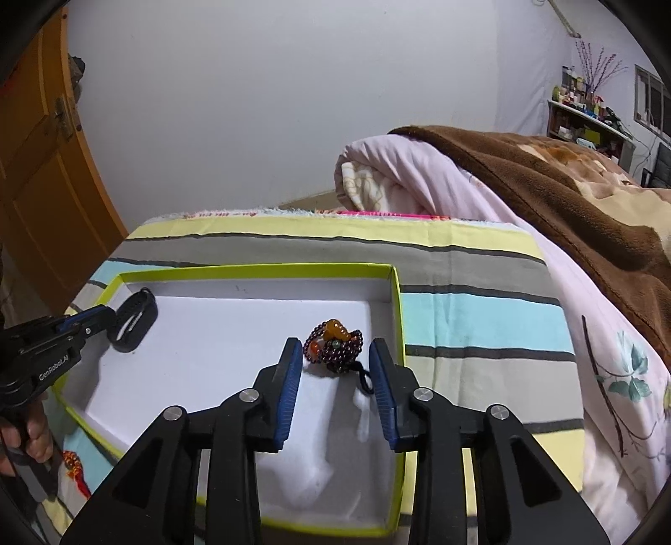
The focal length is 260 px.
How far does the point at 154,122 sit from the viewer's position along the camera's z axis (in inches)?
29.89

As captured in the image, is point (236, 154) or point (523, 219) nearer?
point (523, 219)

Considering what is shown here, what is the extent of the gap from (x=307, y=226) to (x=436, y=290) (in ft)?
0.48

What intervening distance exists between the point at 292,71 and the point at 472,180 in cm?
93.6

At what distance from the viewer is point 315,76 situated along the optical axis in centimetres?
84.2

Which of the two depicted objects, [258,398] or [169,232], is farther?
[169,232]

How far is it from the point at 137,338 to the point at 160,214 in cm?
119.0

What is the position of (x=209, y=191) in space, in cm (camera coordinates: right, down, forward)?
(-58.6, -42.6, 107.3)

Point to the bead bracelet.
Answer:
[336,348]

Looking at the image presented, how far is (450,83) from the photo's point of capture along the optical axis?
3.098 feet

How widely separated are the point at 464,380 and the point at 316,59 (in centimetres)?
119.8

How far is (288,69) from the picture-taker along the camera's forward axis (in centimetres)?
79.3

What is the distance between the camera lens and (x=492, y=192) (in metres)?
0.31

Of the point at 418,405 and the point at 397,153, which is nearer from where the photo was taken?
the point at 418,405

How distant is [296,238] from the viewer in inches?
9.77

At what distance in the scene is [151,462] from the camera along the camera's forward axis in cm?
4.6

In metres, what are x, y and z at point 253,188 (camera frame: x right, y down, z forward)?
(-0.382, -0.444, 1.128)

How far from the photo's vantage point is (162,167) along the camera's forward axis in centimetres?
91.4
